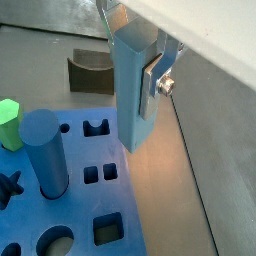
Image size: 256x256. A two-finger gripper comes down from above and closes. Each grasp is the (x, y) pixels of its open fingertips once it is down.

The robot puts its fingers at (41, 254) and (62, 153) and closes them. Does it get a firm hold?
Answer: No

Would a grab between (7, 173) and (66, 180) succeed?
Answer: No

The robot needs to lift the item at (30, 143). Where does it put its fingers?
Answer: [[17, 160], [70, 136]]

